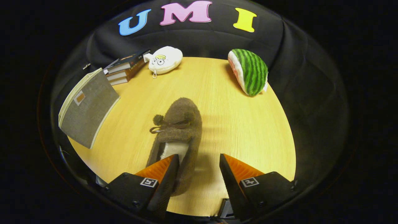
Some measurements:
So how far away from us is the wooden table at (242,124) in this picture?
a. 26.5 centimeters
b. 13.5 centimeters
a
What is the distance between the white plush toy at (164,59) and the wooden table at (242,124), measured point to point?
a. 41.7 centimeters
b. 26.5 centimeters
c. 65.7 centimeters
a
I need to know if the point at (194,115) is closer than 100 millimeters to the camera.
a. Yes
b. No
b
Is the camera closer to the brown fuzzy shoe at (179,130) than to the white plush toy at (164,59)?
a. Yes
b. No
a
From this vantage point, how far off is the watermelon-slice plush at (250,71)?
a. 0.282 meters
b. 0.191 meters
a
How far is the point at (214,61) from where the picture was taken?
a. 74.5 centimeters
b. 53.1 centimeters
b
